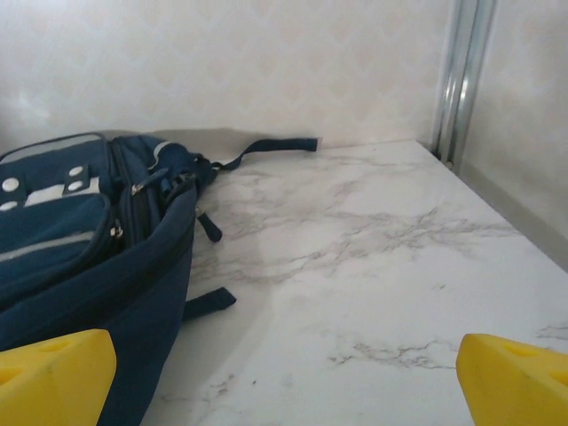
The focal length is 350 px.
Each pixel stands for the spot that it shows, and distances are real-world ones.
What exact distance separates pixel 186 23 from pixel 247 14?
71 mm

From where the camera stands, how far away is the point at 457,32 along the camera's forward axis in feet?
1.398

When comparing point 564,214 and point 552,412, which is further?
point 564,214

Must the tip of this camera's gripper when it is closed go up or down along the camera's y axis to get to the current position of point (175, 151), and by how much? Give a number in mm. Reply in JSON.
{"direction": "up", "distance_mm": 104}

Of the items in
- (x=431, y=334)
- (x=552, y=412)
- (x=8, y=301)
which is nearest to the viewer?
(x=552, y=412)

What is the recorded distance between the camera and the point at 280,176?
448 millimetres

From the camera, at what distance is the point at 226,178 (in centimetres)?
45.3

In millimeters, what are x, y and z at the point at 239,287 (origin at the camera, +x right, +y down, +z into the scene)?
(-37, 59, 287)

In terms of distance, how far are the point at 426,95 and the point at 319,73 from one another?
0.509ft

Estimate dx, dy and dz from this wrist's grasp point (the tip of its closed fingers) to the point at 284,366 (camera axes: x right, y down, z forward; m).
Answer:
(0.000, 0.061, 0.131)

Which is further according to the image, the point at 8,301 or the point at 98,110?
the point at 98,110

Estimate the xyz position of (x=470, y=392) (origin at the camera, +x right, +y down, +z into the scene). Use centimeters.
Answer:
(4.7, 4.5, 8.8)

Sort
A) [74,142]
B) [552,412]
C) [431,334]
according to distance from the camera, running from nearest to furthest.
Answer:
[552,412]
[431,334]
[74,142]

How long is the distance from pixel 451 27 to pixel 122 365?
0.495 meters

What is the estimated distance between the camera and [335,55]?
440mm

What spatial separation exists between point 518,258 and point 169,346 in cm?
28.3

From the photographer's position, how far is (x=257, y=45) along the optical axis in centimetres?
42.5

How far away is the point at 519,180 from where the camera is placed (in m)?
0.381

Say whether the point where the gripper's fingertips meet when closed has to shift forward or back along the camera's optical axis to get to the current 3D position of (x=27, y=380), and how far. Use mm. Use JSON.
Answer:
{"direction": "back", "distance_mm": 28}

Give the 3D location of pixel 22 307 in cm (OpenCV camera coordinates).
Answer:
(-11.2, 3.9, 14.8)

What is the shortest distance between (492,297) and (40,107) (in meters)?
0.538

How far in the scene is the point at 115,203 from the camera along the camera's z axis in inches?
12.12

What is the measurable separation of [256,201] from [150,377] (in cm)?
23.9

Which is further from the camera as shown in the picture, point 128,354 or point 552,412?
point 128,354

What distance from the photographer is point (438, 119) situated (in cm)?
49.7

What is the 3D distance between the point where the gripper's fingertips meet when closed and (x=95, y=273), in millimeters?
125

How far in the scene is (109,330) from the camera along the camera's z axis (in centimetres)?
17.5
